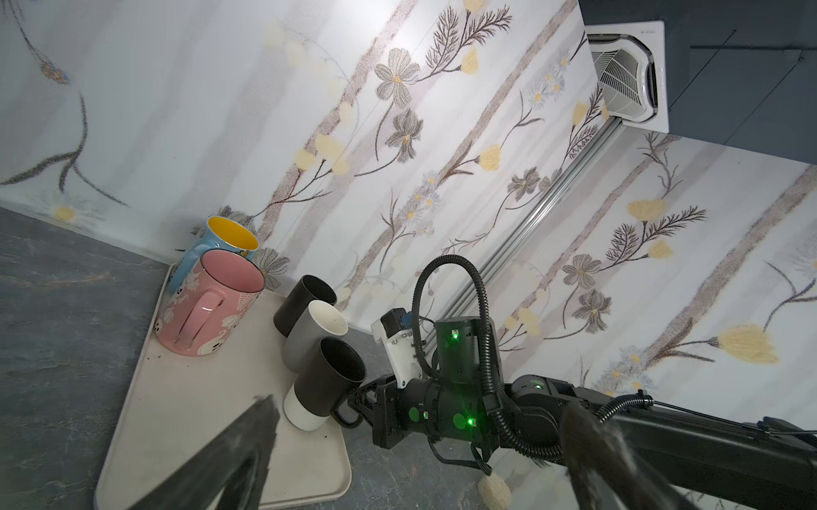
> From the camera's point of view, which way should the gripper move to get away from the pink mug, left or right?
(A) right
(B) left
A
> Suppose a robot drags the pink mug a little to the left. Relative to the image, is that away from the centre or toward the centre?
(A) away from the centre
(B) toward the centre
A
